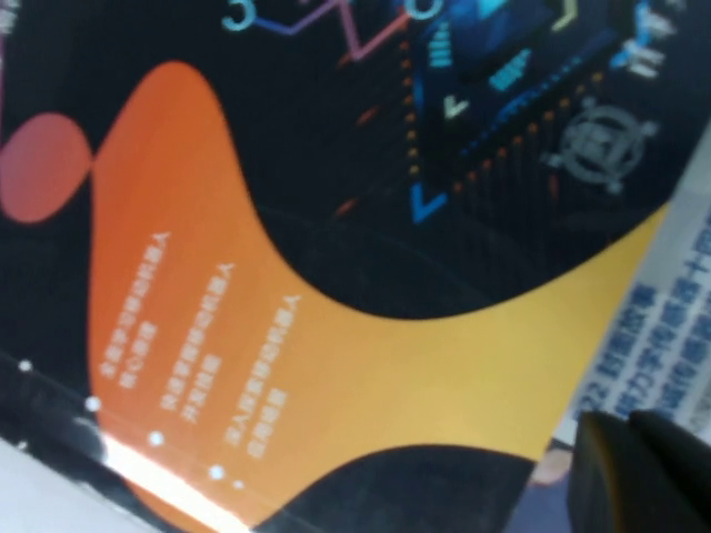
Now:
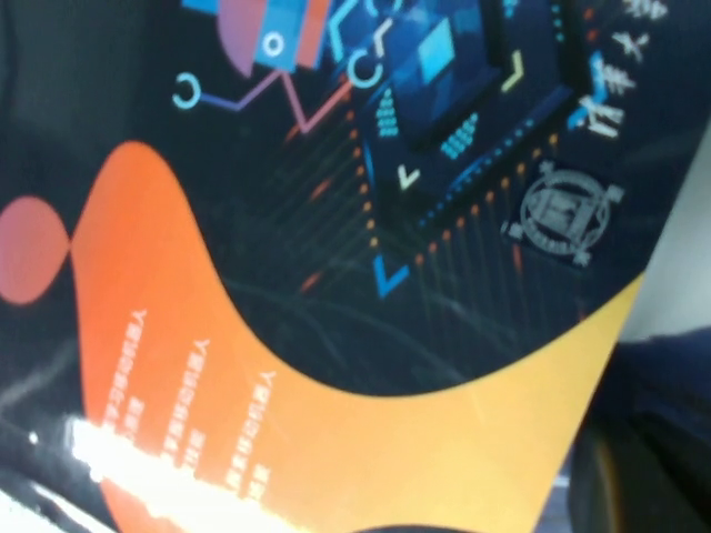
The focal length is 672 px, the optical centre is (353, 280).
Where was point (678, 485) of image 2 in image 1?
on the gripper
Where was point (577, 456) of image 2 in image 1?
on the gripper
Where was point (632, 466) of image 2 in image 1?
on the gripper
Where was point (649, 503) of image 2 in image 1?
on the gripper
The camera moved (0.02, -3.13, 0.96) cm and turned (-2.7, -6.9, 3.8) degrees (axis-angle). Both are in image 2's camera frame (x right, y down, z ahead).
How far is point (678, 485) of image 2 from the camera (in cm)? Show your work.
In image 1: it moves with the camera, so can't triangulate
Depth ≈ 9.0 cm
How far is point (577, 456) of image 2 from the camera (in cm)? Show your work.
In image 1: it moves with the camera, so can't triangulate
Depth ≈ 11.7 cm
